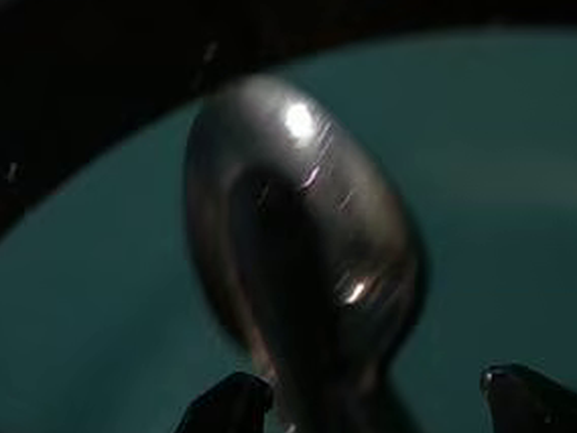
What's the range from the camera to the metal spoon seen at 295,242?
Looks like 143 millimeters.
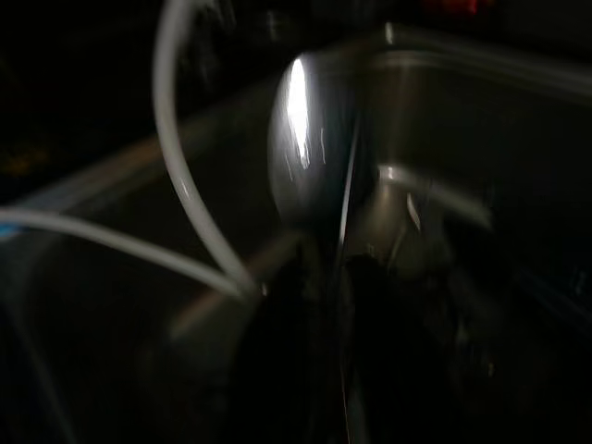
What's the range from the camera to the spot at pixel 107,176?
Looks like 320 millimeters.
